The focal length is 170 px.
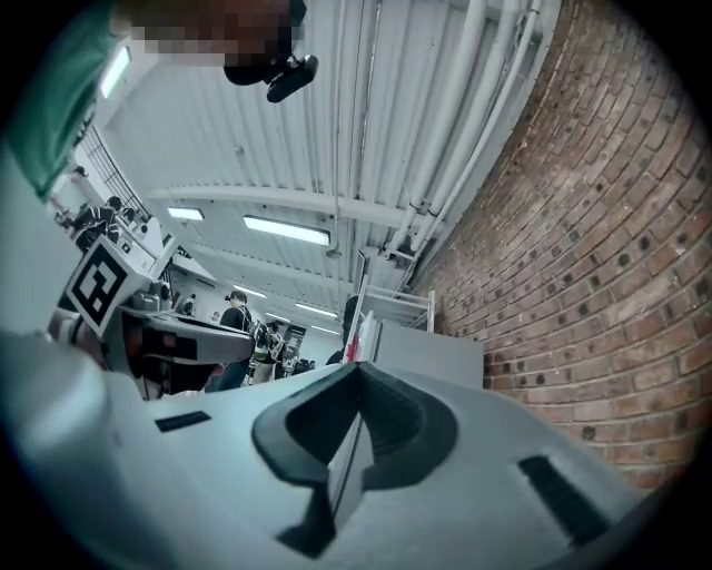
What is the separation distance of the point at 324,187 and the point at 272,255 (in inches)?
82.01

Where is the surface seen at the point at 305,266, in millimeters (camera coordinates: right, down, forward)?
(-1052, -290, 3243)

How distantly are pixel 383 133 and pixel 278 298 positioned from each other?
4.193 m

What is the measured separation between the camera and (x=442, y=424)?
0.041 meters

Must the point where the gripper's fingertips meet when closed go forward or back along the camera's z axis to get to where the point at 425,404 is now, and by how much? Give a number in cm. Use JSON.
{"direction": "back", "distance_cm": 5.4}

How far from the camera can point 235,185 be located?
1837 mm

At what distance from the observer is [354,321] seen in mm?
1172

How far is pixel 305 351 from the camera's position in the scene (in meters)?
4.500

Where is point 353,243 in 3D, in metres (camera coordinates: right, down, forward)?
(-0.076, -0.557, 2.423)

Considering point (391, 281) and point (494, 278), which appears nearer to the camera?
point (494, 278)

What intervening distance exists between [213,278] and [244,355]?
20.211ft

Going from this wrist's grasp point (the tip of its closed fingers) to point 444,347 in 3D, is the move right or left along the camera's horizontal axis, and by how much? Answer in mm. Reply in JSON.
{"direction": "right", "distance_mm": 357}

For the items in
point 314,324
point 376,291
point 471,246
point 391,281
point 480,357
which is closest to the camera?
point 480,357

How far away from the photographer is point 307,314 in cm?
446.6

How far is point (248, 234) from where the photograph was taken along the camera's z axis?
9.041 ft

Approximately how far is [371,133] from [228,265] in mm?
4470

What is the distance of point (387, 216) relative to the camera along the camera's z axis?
1663mm

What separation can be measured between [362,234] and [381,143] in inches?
46.14

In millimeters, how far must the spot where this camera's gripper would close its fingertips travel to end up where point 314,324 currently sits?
4650

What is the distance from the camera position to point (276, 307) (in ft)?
14.654

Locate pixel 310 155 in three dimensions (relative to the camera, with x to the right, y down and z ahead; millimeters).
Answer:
(-478, -1269, 1431)

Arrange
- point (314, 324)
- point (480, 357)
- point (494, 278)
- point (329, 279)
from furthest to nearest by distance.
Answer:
point (314, 324) → point (329, 279) → point (494, 278) → point (480, 357)

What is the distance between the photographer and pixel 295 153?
1.437 m

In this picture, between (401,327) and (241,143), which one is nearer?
(401,327)

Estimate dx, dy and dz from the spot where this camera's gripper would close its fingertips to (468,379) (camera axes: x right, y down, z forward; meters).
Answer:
(0.458, 0.347, 0.451)

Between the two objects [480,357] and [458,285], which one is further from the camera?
[458,285]

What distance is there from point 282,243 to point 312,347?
10.242 ft
